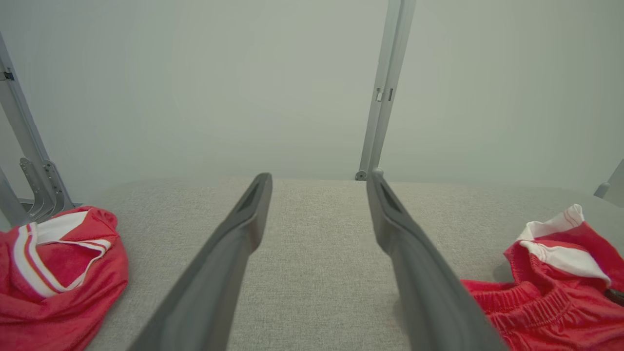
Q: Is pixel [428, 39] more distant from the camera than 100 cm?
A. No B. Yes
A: A. No
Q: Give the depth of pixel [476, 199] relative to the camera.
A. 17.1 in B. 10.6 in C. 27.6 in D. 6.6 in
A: A. 17.1 in
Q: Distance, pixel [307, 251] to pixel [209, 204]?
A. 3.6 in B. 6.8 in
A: B. 6.8 in
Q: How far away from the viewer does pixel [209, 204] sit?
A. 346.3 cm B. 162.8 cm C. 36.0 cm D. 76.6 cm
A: C. 36.0 cm
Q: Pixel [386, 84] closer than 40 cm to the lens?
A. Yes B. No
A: B. No
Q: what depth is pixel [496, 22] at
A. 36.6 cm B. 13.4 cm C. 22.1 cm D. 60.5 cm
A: D. 60.5 cm
